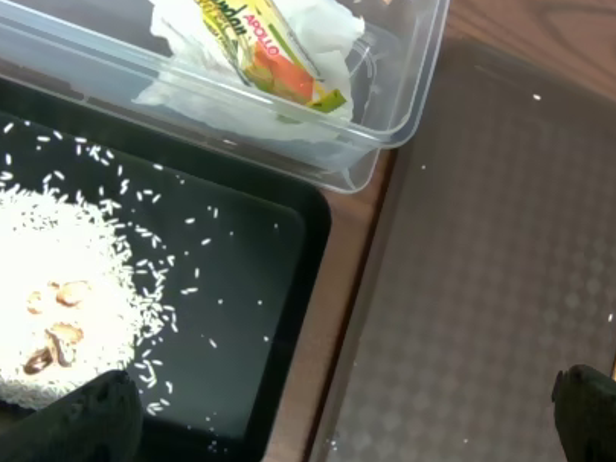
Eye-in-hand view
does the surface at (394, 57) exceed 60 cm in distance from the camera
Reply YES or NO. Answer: NO
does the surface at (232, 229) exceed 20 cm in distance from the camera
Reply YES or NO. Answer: YES
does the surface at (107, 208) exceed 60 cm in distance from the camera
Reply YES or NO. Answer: NO
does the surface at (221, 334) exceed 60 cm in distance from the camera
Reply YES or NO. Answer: NO
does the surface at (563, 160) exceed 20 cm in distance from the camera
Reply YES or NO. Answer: YES
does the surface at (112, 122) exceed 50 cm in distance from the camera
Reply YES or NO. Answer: NO
